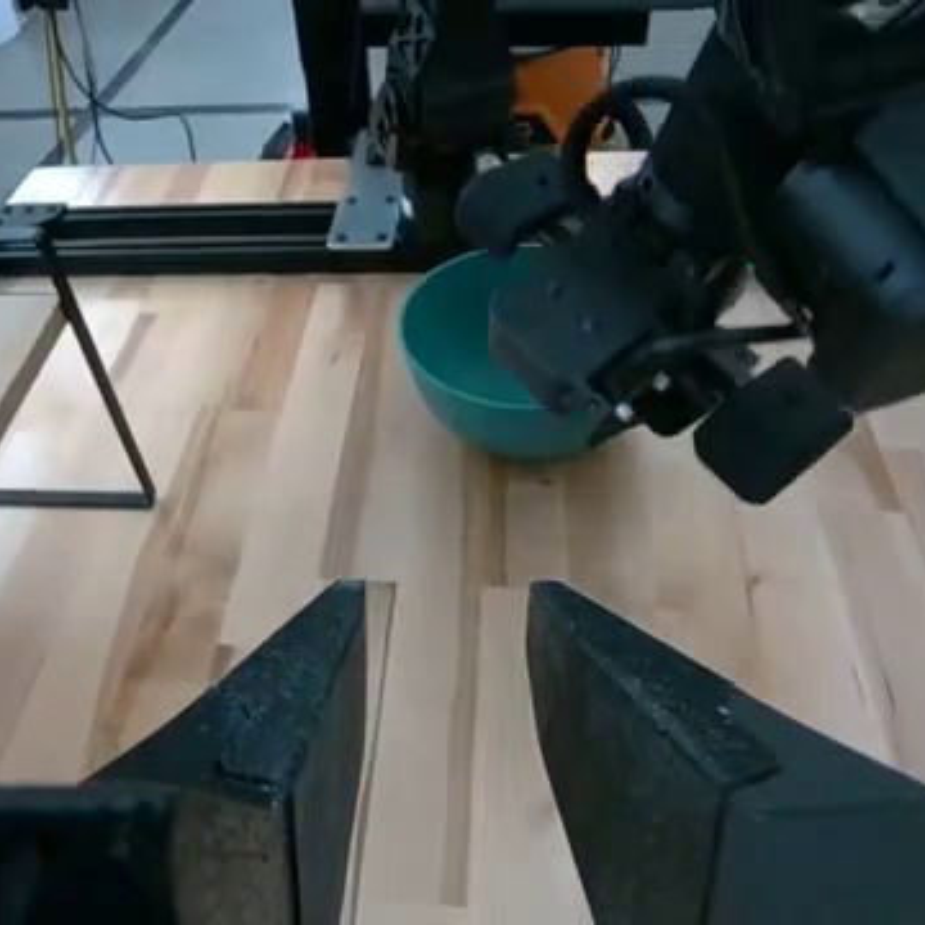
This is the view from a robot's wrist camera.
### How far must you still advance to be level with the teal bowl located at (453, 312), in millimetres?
416 millimetres

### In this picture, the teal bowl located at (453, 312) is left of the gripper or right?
right

